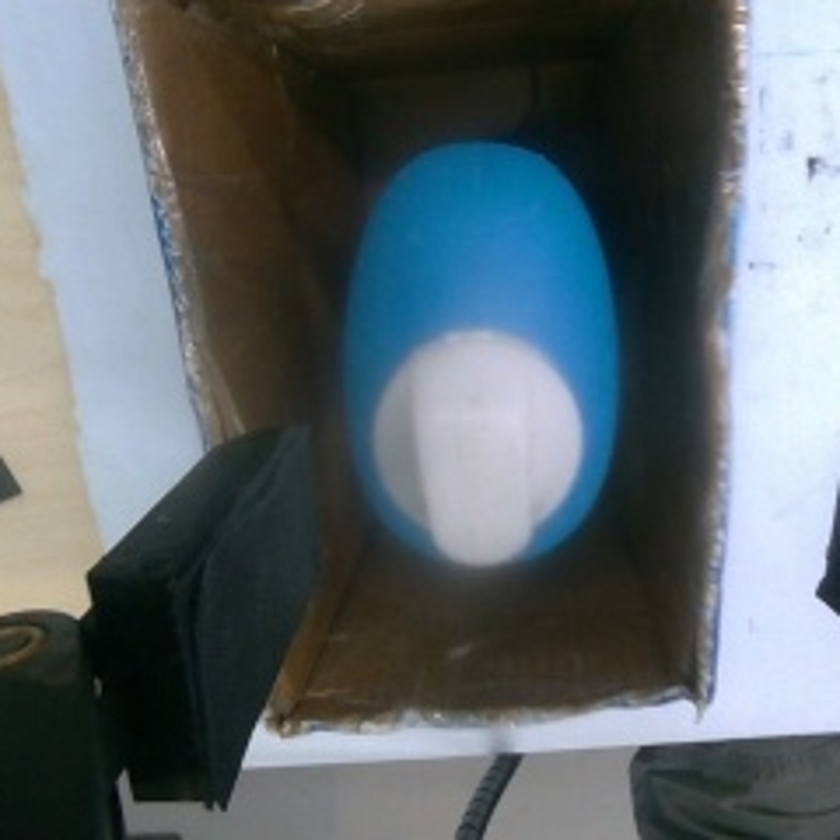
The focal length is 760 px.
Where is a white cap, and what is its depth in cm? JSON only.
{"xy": [474, 411], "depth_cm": 11.2}
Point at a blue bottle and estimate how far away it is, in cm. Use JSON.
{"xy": [481, 323], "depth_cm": 12.7}
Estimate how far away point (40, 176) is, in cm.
29.9
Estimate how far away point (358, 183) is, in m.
0.272
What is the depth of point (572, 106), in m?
0.280
